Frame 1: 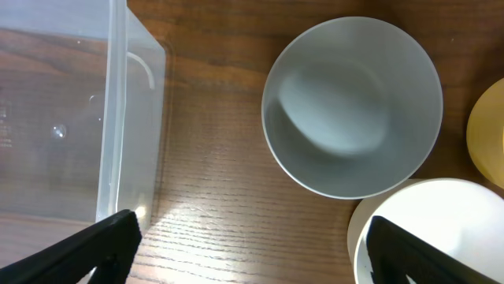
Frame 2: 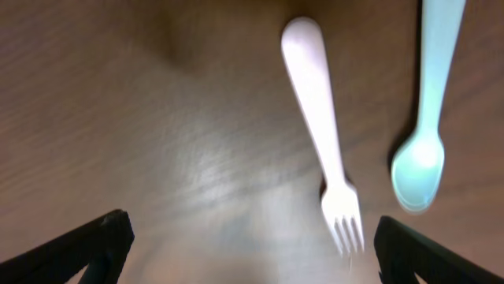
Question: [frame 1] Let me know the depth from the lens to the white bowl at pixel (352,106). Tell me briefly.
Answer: Somewhere near 214 mm.

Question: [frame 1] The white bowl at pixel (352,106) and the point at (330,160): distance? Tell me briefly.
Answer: About 48 mm, straight-line.

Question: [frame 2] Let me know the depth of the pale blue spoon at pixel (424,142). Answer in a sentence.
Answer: It's roughly 157 mm from the lens.

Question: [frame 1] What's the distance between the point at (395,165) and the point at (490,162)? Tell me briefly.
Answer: Roughly 75 mm in a straight line.

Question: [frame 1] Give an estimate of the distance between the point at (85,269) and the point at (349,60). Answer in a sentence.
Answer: It comes to 218 mm.

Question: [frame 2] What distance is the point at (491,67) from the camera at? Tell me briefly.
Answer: Roughly 150 mm.

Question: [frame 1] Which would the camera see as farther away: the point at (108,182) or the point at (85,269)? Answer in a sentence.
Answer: The point at (108,182) is the more distant one.

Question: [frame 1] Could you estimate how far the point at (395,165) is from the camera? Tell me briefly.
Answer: Roughly 183 mm.

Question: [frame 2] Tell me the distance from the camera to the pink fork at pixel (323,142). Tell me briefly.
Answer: 165 mm or so.

